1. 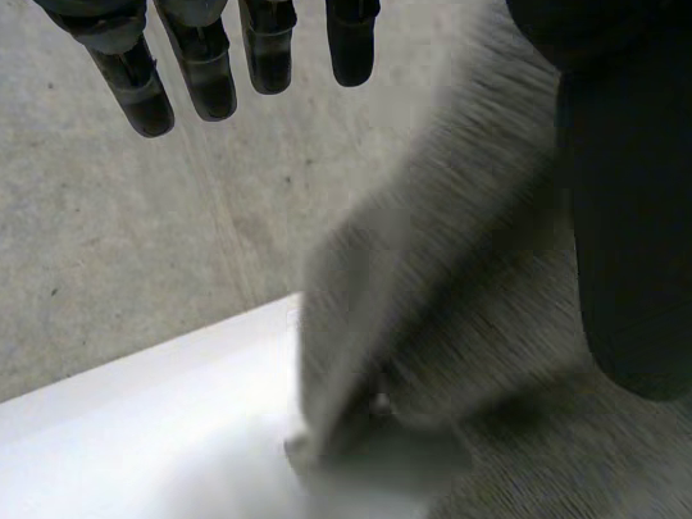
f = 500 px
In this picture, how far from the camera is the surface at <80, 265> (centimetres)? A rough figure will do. 60cm
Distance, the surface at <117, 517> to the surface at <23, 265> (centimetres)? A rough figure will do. 38cm
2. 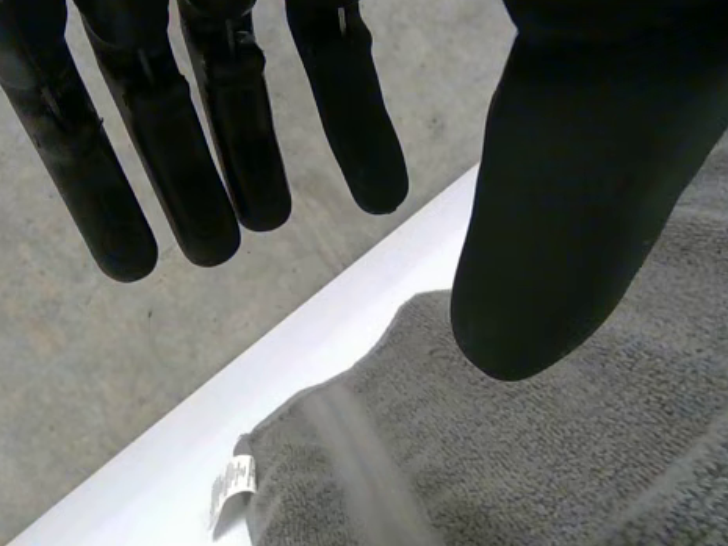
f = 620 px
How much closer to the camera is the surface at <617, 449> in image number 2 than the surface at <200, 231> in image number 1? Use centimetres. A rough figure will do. 41cm
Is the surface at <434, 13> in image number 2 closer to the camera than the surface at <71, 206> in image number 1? no
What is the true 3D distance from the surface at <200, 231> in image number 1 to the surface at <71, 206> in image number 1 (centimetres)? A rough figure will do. 15cm
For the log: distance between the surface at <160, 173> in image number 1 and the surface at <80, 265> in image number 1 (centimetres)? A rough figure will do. 14cm
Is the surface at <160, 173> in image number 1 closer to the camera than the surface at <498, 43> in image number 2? yes
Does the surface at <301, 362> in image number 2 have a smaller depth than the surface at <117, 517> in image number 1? no
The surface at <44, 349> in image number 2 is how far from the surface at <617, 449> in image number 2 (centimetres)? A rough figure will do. 58cm
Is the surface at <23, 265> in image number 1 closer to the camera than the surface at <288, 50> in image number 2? yes
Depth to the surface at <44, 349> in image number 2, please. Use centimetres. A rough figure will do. 62cm
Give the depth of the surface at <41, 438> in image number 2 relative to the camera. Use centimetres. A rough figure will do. 62cm
